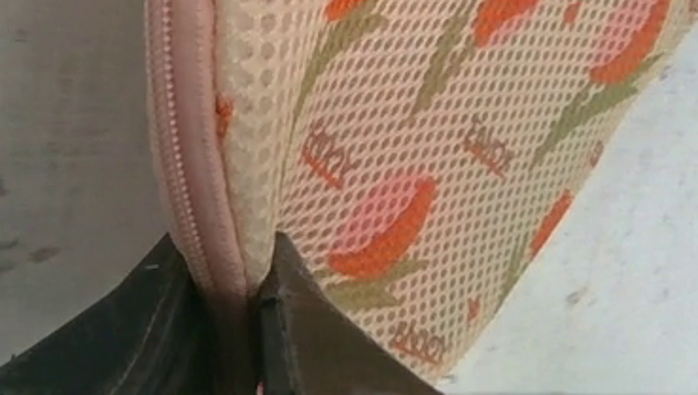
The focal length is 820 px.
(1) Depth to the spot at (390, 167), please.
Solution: 16.7 centimeters.
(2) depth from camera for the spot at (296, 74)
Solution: 12.2 centimeters.
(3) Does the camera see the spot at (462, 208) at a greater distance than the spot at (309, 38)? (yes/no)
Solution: Yes.
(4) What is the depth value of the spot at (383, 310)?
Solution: 18.0 centimeters.
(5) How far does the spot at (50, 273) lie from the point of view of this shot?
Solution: 16.9 centimeters.
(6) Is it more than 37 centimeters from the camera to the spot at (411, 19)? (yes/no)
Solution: No.
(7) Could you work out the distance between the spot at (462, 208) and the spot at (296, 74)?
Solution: 7.8 centimeters.
